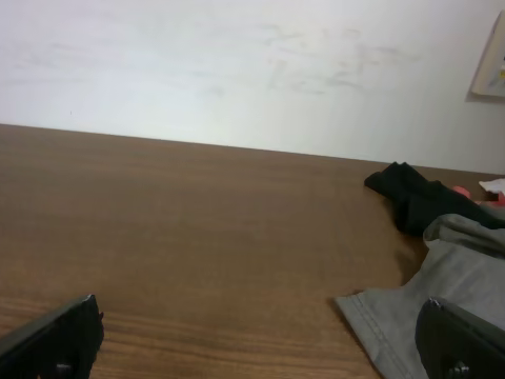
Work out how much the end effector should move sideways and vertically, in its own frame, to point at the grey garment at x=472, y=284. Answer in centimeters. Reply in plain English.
The alignment correction needed for the grey garment at x=472, y=284 in the gripper's own frame is 19.0 cm right and 13.3 cm down.

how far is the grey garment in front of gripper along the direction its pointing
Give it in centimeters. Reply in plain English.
Along where the gripper points, the separation between its tips and the grey garment is 16.9 cm.

